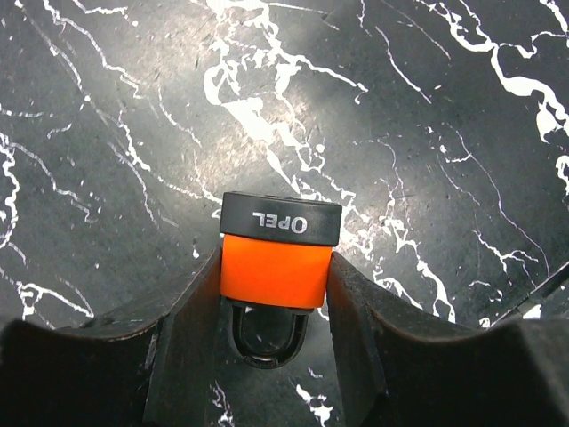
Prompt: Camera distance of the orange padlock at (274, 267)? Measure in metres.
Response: around 0.130 metres

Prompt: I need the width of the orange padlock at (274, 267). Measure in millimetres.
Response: around 40 millimetres

